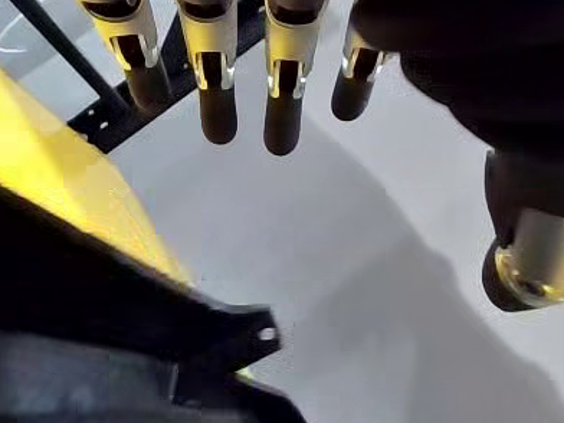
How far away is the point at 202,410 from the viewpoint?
0.212 metres

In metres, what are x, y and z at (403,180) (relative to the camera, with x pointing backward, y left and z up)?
(-0.721, -0.204, 0.052)

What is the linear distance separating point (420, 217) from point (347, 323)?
8.04 inches

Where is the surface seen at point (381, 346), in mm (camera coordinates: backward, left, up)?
(-655, -148, -199)

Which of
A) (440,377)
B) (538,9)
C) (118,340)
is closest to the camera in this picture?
(538,9)

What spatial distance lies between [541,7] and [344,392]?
25.62 inches

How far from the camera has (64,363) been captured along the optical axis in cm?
14.8

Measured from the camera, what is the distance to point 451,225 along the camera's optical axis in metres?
0.688

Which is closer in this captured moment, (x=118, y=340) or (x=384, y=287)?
(x=118, y=340)

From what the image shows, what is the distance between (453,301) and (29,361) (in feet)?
2.052

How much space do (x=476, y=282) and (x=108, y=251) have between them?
0.627 metres

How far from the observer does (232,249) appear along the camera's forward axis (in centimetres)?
73.3

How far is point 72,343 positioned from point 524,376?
64.6 cm

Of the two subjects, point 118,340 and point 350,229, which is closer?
point 118,340

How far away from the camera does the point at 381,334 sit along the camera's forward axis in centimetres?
65.9

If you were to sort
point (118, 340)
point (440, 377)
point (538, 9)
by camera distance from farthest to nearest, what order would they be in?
point (440, 377), point (118, 340), point (538, 9)

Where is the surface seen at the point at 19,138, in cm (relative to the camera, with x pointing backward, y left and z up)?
(-24.1, 14.2, 4.0)

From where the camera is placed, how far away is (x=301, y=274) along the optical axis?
70.3 cm

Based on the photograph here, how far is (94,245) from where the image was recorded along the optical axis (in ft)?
0.487

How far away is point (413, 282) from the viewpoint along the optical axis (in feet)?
2.203

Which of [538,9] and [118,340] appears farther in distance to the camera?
[118,340]

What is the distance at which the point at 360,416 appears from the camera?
25.05 inches

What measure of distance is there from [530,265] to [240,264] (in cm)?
55.7
